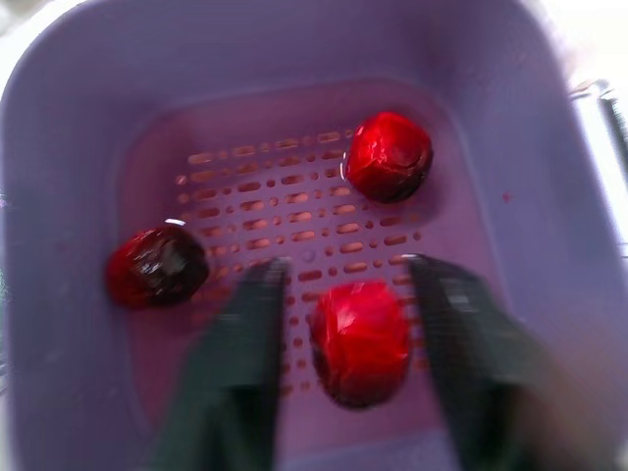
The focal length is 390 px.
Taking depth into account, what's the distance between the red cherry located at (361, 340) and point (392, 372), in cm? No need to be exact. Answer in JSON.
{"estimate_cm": 1}

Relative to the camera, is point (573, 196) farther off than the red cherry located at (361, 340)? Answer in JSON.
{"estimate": true}

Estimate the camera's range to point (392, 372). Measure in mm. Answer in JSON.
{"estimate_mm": 75}

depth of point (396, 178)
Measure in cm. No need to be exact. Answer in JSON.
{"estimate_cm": 14}

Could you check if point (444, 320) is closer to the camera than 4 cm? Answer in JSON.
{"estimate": false}

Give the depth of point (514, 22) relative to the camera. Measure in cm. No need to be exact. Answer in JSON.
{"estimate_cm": 11}

